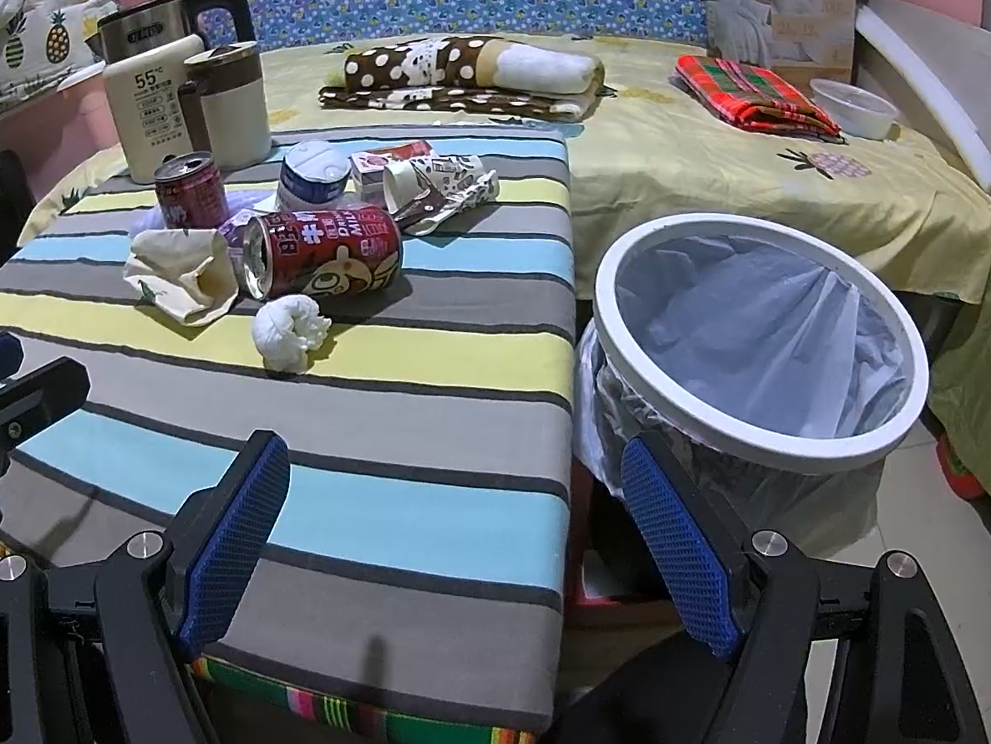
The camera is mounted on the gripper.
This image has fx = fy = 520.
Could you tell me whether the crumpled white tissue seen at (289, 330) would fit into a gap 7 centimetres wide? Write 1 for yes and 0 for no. 1
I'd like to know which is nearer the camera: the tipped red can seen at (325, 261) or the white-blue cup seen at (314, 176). the tipped red can
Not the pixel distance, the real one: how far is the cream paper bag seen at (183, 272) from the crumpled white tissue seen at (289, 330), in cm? 12.0 centimetres
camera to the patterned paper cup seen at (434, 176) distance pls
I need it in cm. 39.4 centimetres
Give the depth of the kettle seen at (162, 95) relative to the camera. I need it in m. 0.484 metres
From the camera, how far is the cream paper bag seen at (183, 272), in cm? 32.1 centimetres
